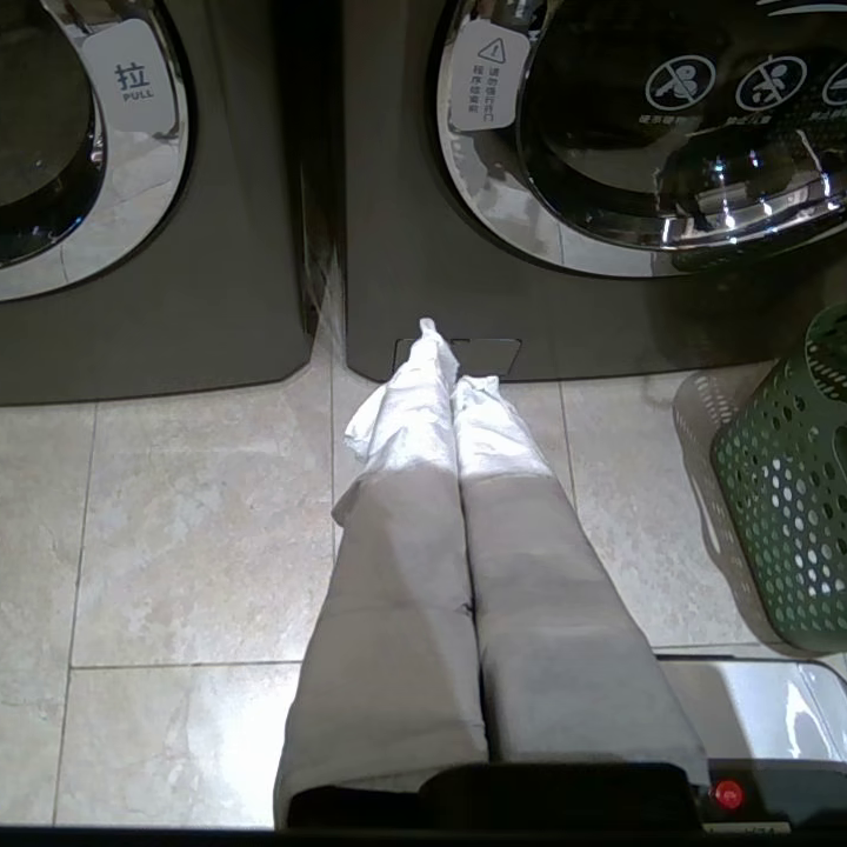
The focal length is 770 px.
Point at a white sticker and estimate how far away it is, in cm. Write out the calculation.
Pixel: (489, 51)
Endpoints: (451, 71), (519, 85)
Size in the image = √((519 - 451)² + (85 - 71)²) = 69 px
True size ≈ 5.4 cm
Depth = focal length × true size / size in the image = 770 × 5.4 / 69 = 60.3 cm
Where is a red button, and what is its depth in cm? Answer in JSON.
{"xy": [725, 792], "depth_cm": 71.0}
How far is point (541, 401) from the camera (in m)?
1.138
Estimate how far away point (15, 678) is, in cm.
98.2
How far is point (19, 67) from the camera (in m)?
0.567
